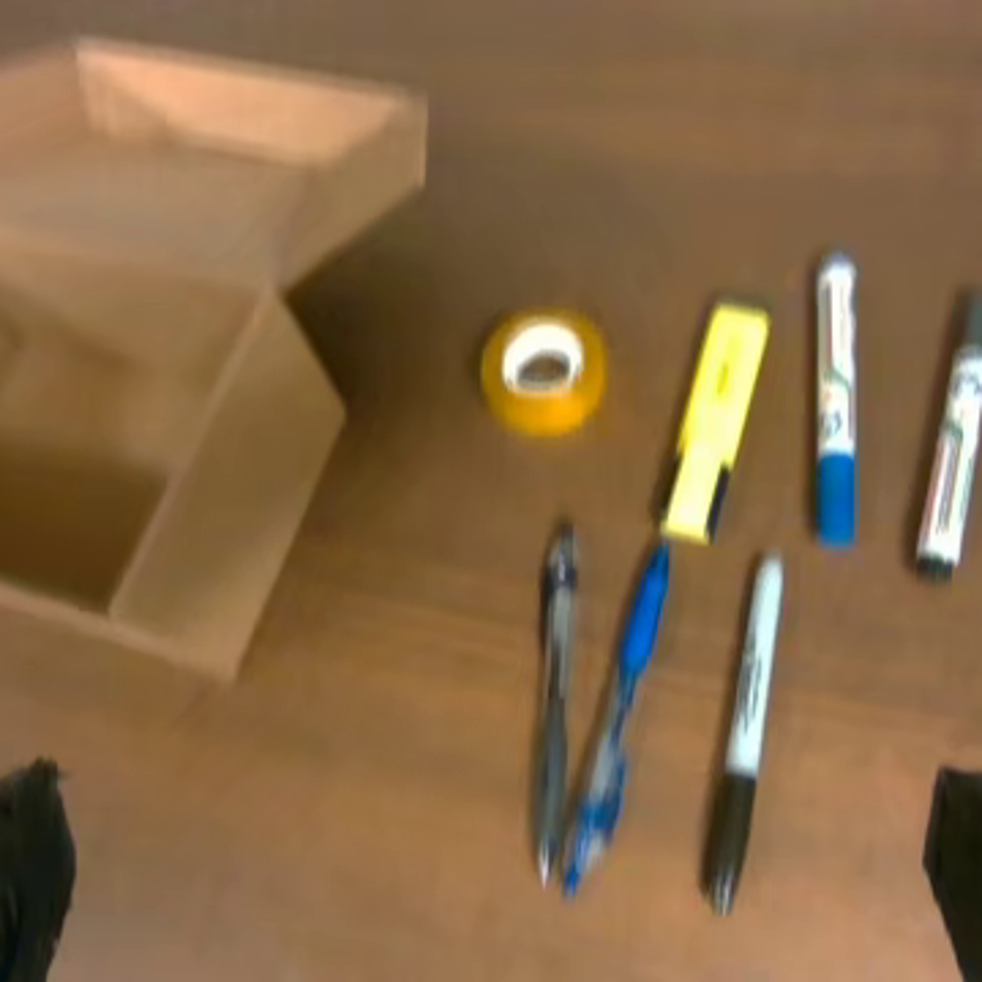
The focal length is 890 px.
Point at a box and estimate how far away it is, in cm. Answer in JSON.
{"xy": [39, 418], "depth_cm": 44.4}
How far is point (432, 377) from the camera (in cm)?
42.6
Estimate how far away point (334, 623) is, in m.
0.385
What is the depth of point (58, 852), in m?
0.093
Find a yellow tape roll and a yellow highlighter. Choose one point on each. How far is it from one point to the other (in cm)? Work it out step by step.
Yellow tape roll: pixel (544, 364), depth ≈ 41.7 cm
Yellow highlighter: pixel (737, 336), depth ≈ 39.9 cm
Offset in the image plane ≈ 8.7 cm
Depth offset = 41.7 - 39.9 = 1.8 cm
Distance = sqrt(offset in the image plane^2 + depth offset^2) = sqrt(8.7^2 + 1.8^2) = 8.9 cm
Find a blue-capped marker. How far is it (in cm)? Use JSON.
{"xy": [833, 486], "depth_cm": 36.9}
